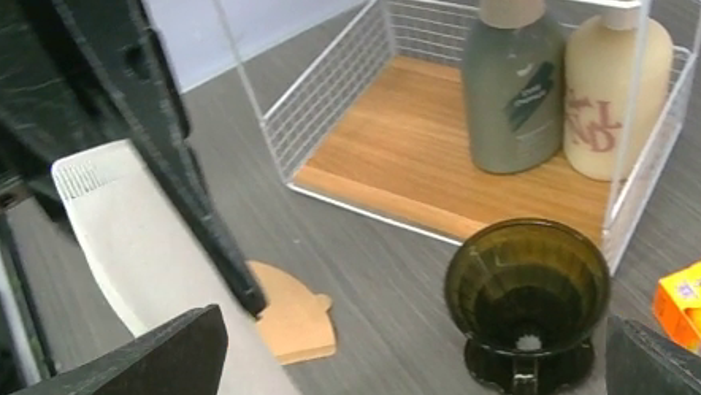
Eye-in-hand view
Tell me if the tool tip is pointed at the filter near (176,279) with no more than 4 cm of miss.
nope
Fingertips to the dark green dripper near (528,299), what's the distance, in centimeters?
About 36 cm.
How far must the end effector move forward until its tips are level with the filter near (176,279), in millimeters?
I'd say 33 mm.
